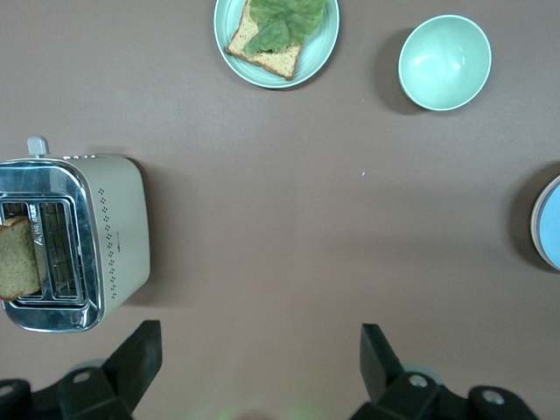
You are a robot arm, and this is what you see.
Query: The toaster located at (73, 242): more than 80 centimeters from the lens or not? Answer in JSON.
Result: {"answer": false}
Query: What distance separates the point at (70, 227) from the camera? Measure in cm. Round it. Answer in JSON.
Result: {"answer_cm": 45}
Query: Please verify whether the lens is less than 70 centimeters from the point at (118, 263). Answer in JSON.
Result: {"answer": true}
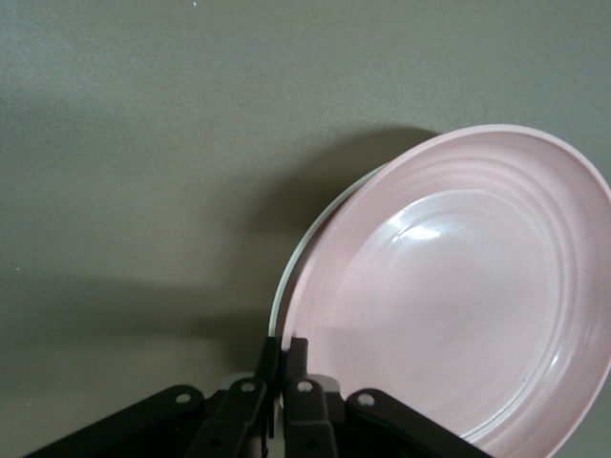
Query: The beige plate located at (287, 277): more than 40 centimeters from the lens or not? Answer in JSON.
Result: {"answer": false}
Query: What distance separates the point at (583, 422) from the camera? Measure in cm. Round it. Answer in JSON.
Result: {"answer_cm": 26}
Query: Please verify whether the lens is less than 20 centimeters from the point at (149, 211). Answer in JSON.
Result: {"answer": true}
